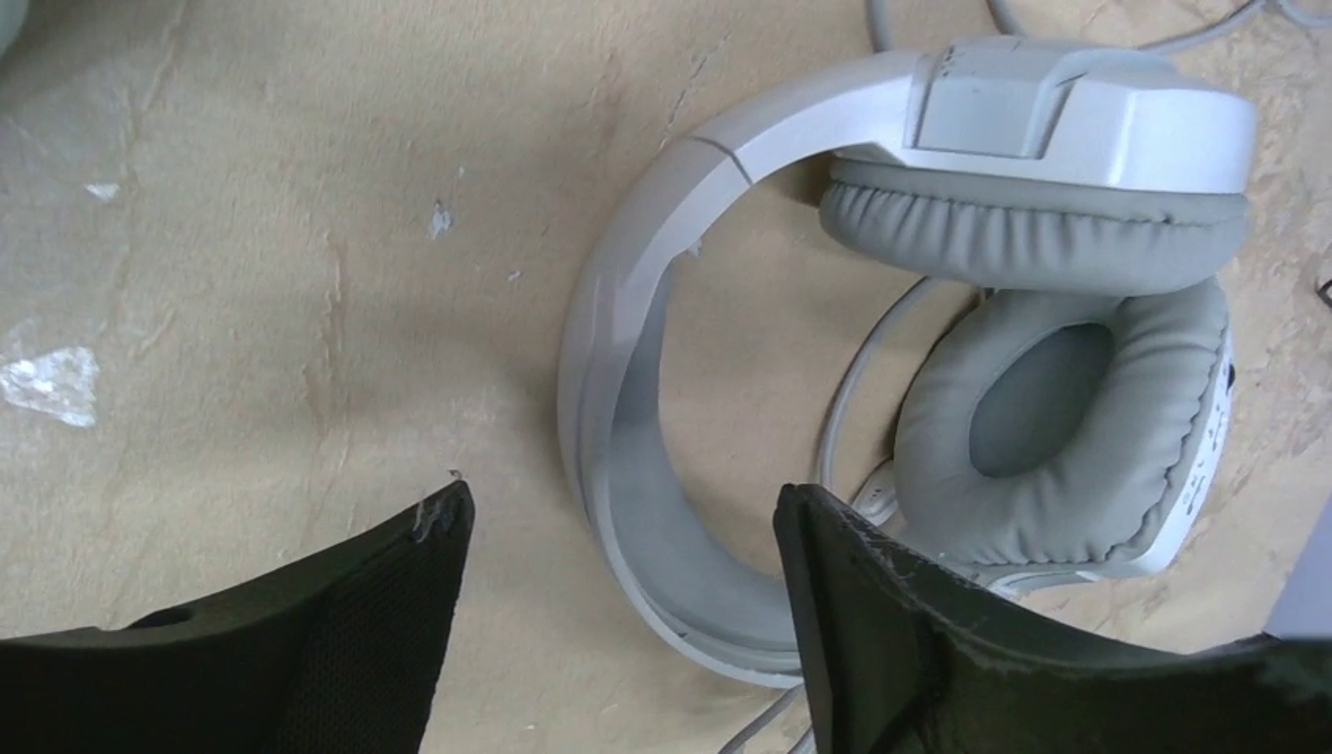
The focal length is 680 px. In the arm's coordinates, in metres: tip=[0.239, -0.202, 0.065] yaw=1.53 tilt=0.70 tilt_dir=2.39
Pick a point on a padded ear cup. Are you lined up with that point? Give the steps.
Padded ear cup: pixel (987, 231)
Going straight down, the gripper lands at: (607, 465)
Gap right in the picture ≈ 0.073 m
Gap up in the picture ≈ 0.056 m
Picture right, in the arm's axes = (cos(yaw), sin(yaw)) = (cos(1.53), sin(1.53)) = (0.041, 0.999)
Picture up, in the arm's axes = (-sin(yaw), cos(yaw)) = (-0.999, 0.041)
Move = gap right · picture right + gap up · picture up = 0.073 · (0.041, 0.999) + 0.056 · (-0.999, 0.041) = (-0.053, 0.075) m
New position = tip + move = (0.239, -0.202) + (-0.053, 0.075) = (0.186, -0.127) m
Length of the move = √((-0.053)² + 0.075²) = 0.092 m
Lined up (within 0.02 m)? 0.092 ≥ 0.02, so no
